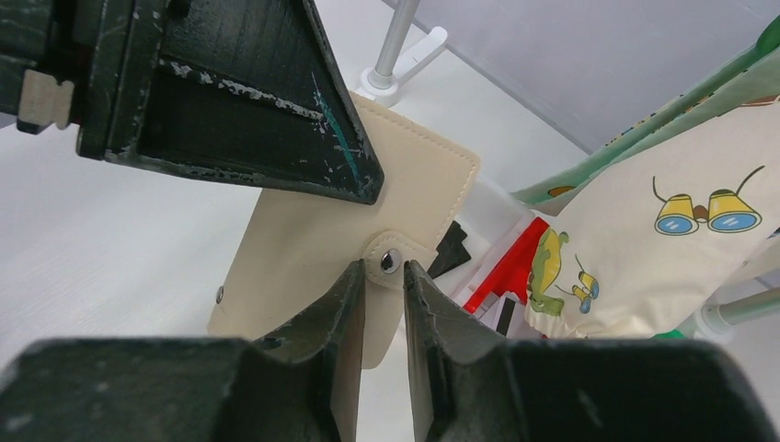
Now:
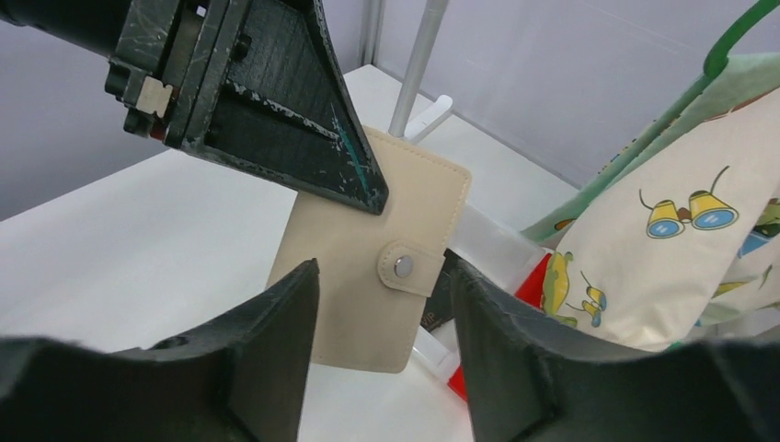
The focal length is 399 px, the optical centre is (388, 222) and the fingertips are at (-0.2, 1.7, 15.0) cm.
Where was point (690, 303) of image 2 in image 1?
[686, 300]
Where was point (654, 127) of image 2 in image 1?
[679, 103]
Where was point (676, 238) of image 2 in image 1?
[686, 236]
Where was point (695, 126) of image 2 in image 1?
[731, 110]
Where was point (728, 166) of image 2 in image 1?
[763, 166]
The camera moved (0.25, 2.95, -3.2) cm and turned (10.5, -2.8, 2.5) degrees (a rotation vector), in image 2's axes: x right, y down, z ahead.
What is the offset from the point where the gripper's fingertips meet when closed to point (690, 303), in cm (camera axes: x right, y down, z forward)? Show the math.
Same point in image 1: (686, 300)
Lens distortion: small
With the camera's turn undone = (686, 300) rotated by (-10.5, 2.8, -2.5) degrees = (740, 369)
Parallax in y = 369 - 303 = 66 px
Pixels from centre = 369 - 222 = 147 px
Depth = (focal length * move down - pixels from centre * move ahead) / parallax = (399 * 2.95 - 147 * (-3.2)) / 66 = (1177.05 - (-470.4)) / 66 = 1647.45 / 66 = 25.0 cm
Right of the camera ~ 19.2 cm
Down from the camera ~ 5.1 cm
Offset = (right, down, depth) - fingertips = (19.2, 5.1, 25.0) - (-0.2, 1.7, 15.0) = (19.4, 3.4, 10.0) cm
Between the fingers? no
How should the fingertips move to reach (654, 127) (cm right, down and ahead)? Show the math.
Same point in image 1: (679, 103)
Lens distortion: small
With the camera's turn undone = (679, 103) rotated by (-10.5, 2.8, -2.5) degrees = (693, 164)
Parallax in x = 693 - 654 = 39 px
Pixels from centre = 693 - 388 = 305 px
Depth = (focal length * move right - pixels from centre * move ahead) / parallax = (399 * 0.25 - 305 * (-3.2)) / 39 = (99.75 - (-976)) / 39 = 1075.75 / 39 = 27.6 cm
Right of the camera ~ 18.6 cm
Down from the camera ~ -6.7 cm
Offset = (right, down, depth) - fingertips = (18.6, -6.7, 27.6) - (-0.2, 1.7, 15.0) = (18.8, -8.4, 12.6) cm
Between the fingers? no
